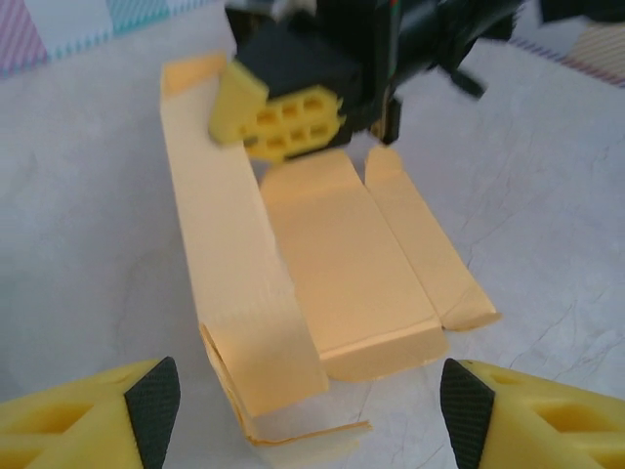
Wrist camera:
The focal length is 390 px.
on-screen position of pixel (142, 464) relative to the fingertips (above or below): Below.
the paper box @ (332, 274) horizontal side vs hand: Right.
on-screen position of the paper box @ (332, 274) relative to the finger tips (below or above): Above.
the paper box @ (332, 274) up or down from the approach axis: Down.
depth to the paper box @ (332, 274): 275mm.
